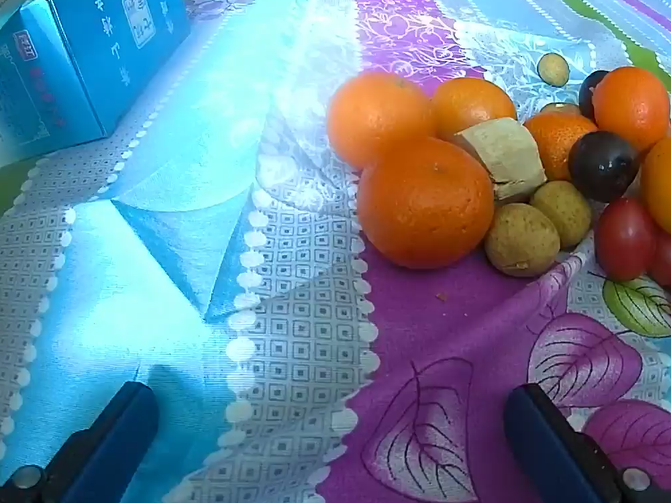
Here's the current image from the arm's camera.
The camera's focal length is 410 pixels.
<question>teleop here, will the big dimpled orange mandarins fit between the pads at 22 millimetres open?</question>
<answer>No</answer>
<question>Of the big dimpled orange mandarins and the bright blue printed carton, which is a longer way from the camera?</question>
<answer>The bright blue printed carton</answer>
